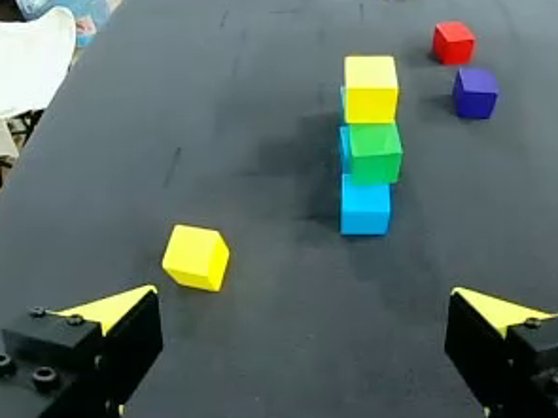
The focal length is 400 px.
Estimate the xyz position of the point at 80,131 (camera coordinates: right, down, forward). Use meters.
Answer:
(-0.199, -0.071, 0.358)

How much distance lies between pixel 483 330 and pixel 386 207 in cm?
16.5

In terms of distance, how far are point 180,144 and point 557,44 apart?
42.7cm

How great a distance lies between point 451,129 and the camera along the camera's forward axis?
11.96 inches

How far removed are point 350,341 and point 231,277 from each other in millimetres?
88

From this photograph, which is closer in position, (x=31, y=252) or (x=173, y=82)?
(x=31, y=252)

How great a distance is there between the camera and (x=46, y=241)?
29.3 cm

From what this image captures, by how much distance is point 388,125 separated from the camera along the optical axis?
0.234 m

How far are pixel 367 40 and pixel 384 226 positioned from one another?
0.738ft

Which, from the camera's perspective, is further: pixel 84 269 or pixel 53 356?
pixel 84 269

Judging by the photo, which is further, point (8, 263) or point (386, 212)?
point (8, 263)

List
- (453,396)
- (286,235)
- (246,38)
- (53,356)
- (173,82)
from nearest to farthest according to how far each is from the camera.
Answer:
(53,356)
(453,396)
(286,235)
(173,82)
(246,38)

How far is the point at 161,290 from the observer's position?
263mm

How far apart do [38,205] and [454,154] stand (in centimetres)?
35.9

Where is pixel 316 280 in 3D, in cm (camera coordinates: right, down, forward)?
(2.4, 4.7, 25.5)

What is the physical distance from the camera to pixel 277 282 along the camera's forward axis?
0.844 feet

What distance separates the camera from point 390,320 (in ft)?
0.766

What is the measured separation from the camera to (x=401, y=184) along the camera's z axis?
0.283 m

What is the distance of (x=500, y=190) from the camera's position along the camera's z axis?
26.8cm

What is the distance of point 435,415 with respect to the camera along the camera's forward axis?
0.197 metres

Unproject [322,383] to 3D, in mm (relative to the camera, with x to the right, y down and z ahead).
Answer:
(24, 104, 220)

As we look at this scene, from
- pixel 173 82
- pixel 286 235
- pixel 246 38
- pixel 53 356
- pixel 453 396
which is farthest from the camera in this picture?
pixel 246 38

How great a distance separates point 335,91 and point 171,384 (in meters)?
0.272
